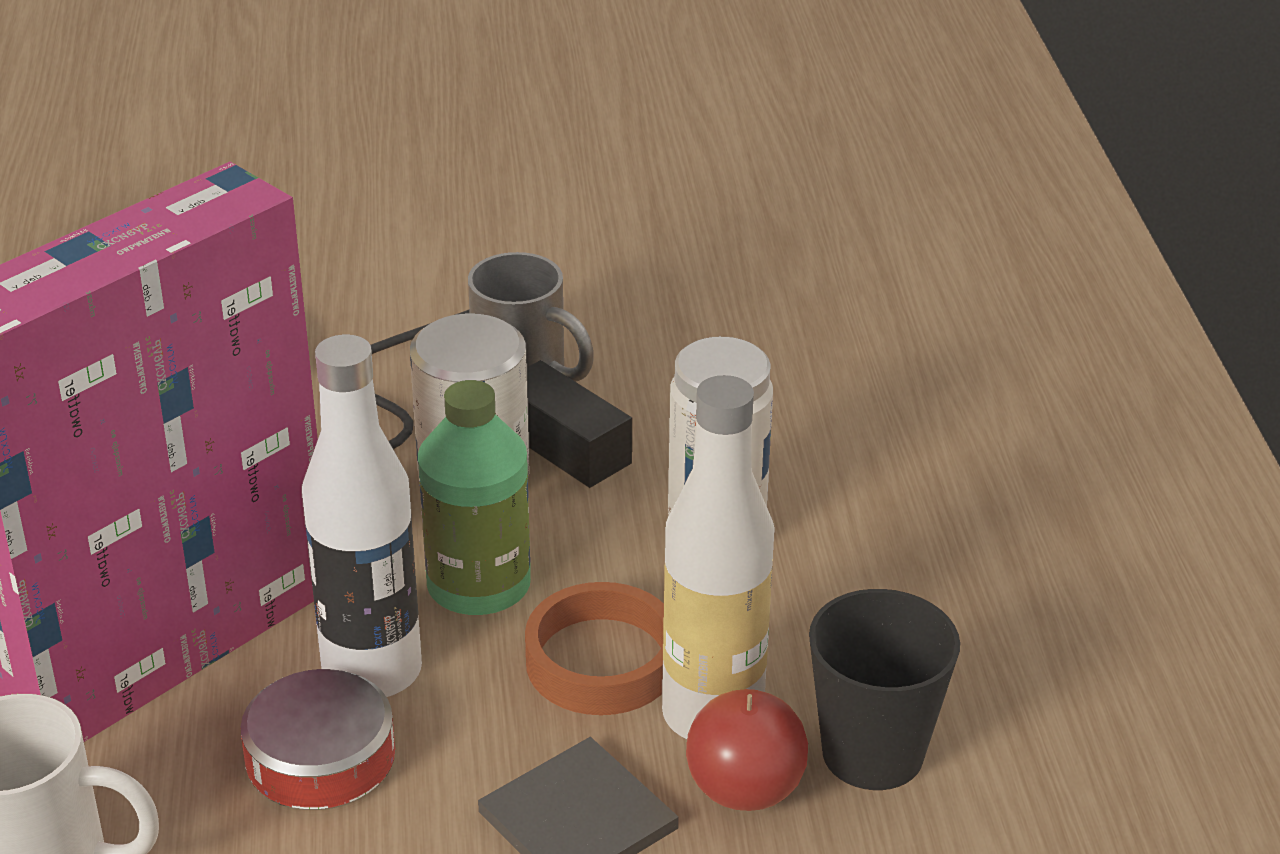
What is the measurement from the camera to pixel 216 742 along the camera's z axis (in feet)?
4.13

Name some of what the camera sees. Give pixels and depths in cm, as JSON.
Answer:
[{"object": "can", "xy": [318, 739], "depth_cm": 121.2}, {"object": "bottle", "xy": [717, 562], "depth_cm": 117.7}]

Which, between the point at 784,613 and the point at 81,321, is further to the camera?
the point at 784,613

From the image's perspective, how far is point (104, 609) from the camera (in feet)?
4.01

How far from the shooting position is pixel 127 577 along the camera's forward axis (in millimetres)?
1225

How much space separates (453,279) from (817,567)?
41.7 centimetres

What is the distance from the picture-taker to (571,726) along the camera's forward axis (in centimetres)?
127.1

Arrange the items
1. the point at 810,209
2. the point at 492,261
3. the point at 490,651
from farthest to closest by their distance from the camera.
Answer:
the point at 810,209 → the point at 492,261 → the point at 490,651

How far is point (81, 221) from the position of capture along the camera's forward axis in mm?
1711

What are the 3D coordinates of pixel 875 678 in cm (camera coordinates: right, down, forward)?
(13.6, 14.6, 126.1)

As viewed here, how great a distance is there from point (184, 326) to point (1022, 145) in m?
0.88

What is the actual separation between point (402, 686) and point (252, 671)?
3.65 inches

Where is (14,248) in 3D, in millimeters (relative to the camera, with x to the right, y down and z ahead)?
(-482, -138, 1679)

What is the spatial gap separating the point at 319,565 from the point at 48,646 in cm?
15.4

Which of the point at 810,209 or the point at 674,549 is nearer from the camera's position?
the point at 674,549

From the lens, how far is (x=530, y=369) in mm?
1487

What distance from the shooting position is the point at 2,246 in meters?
1.68

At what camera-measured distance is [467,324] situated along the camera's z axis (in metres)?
1.41
